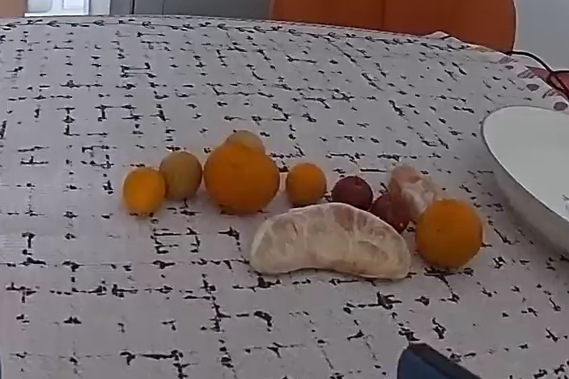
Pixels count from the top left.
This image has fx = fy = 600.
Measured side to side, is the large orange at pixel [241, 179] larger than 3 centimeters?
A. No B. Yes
B
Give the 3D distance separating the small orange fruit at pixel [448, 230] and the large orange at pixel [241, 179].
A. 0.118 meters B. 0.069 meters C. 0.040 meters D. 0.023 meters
A
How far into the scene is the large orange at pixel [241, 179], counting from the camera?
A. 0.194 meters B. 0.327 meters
B
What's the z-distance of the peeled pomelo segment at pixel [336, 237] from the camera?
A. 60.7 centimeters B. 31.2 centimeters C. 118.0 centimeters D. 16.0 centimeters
B
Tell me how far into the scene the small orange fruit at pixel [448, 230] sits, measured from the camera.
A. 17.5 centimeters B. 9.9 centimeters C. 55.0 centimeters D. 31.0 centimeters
D
